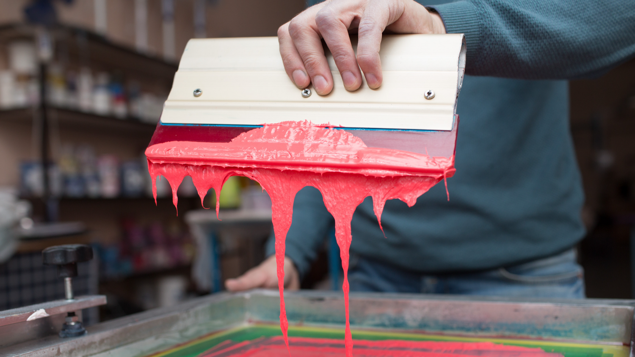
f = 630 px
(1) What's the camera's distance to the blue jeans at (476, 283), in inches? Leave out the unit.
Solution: 29.8
